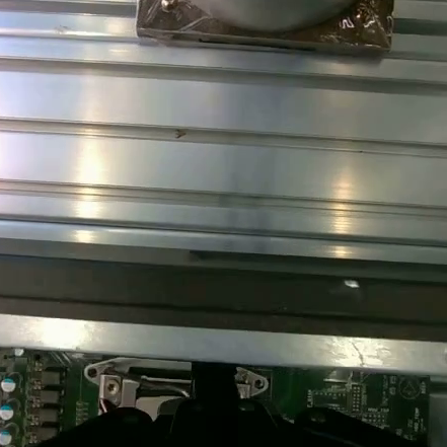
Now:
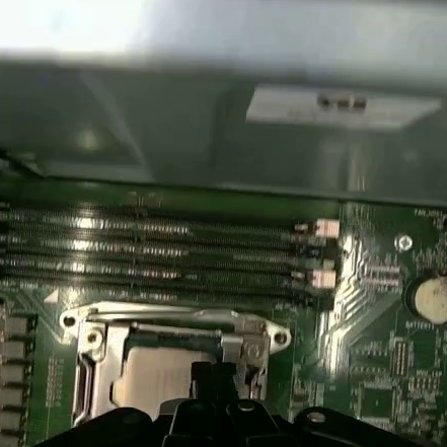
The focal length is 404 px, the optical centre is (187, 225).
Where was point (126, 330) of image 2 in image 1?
[137, 383]
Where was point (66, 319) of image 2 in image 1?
[89, 371]
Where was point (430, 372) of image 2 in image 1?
[379, 409]
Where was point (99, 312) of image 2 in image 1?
[116, 365]
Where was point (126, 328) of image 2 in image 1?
[137, 381]
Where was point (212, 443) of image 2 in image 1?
on the gripper
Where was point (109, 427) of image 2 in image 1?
on the gripper
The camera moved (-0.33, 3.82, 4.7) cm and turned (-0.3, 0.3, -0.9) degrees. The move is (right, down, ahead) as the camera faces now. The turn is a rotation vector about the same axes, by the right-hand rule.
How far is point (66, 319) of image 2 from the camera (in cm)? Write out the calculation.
Same point in image 1: (89, 371)
Lens distortion: small
Corrected for the turn = (89, 371) rotated by (0.3, -0.3, 0.9) degrees = (85, 367)
Parallax in y = 367 - 319 = 48 px
Pixels from centre = 367 - 225 = 142 px
Depth = (focal length · move down - pixels from centre · move ahead) / parallax = (404 · 3.82 - 142 · 4.7) / 48 = (1543.28 - 667.4) / 48 = 875.88 / 48 = 18.2 cm
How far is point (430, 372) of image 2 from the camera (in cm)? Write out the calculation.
Same point in image 1: (379, 409)
Lens distortion: small
Corrected for the turn = (379, 409) rotated by (0.3, -0.3, 0.9) degrees = (373, 409)
Parallax in x = 373 - 430 = -57 px
Pixels from centre = 373 - 187 = 186 px
Depth = (focal length · move right - pixels from centre · move ahead) / parallax = (404 · (-0.33) - 186 · 4.7) / (-57) = (-133.32 - 874.2) / (-57) = -1007.52 / (-57) = 17.7 cm
